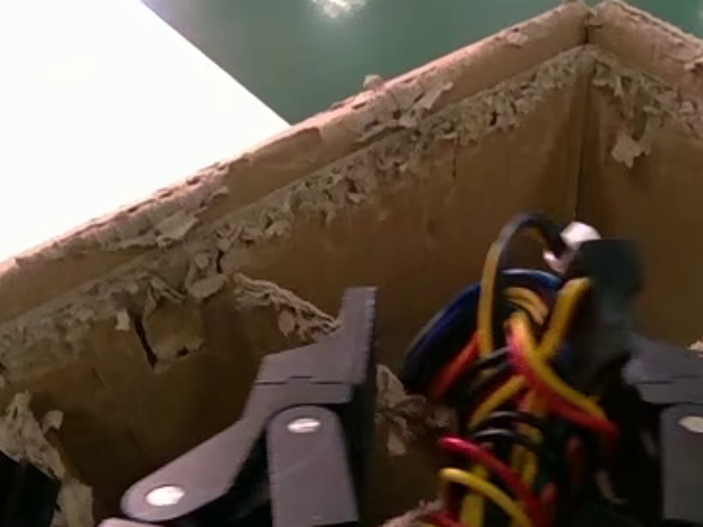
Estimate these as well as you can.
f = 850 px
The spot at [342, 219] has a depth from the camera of 20.0 centimetres.
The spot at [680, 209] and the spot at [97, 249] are 13.9 centimetres apart.
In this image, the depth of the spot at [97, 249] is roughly 17.8 centimetres.
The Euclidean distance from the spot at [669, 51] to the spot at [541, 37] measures 3.1 centimetres.
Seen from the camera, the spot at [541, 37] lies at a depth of 20.9 centimetres.
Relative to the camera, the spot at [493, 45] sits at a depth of 20.6 centimetres.
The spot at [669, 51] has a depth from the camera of 19.6 centimetres.
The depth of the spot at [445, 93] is 20.0 centimetres.
